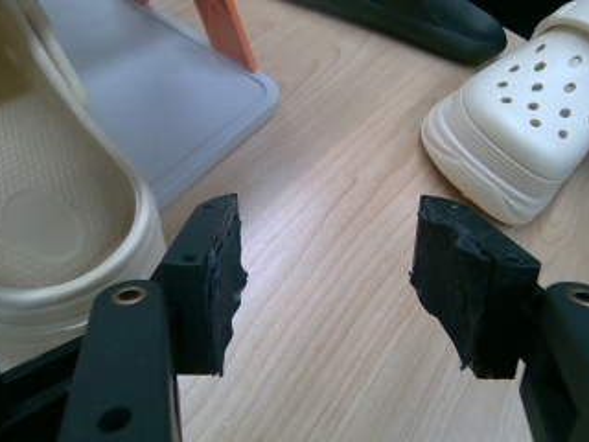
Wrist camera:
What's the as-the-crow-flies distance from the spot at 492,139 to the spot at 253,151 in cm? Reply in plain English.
The Euclidean distance from the spot at 492,139 to the spot at 253,151 measures 15.2 centimetres.
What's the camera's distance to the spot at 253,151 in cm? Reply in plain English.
Along the camera's viewing axis, the spot at 253,151 is 26.7 centimetres out.
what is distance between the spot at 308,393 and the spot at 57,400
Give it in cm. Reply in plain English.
A string stretched from the spot at 308,393 to the spot at 57,400 would measure 14.5 centimetres.
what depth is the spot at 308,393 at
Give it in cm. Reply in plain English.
The camera's distance to the spot at 308,393 comes out to 19.0 centimetres.
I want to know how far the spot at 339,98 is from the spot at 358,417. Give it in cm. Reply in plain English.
distance from the spot at 339,98 to the spot at 358,417 is roughly 23.0 centimetres
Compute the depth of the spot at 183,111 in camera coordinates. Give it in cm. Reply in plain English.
The distance between the lens and the spot at 183,111 is 25.8 centimetres.
